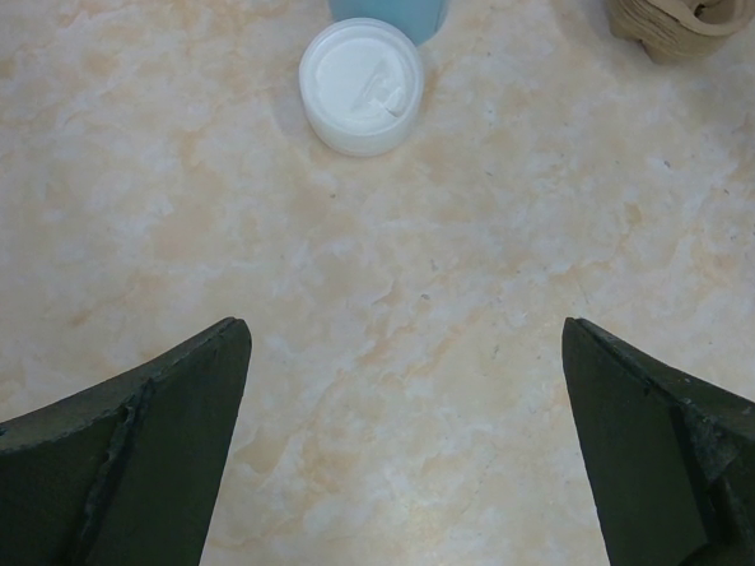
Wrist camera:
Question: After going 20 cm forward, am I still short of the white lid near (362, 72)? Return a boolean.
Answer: true

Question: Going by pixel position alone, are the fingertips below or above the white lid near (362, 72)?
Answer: below

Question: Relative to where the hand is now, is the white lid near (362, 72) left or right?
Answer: left

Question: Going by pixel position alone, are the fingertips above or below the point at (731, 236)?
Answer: below

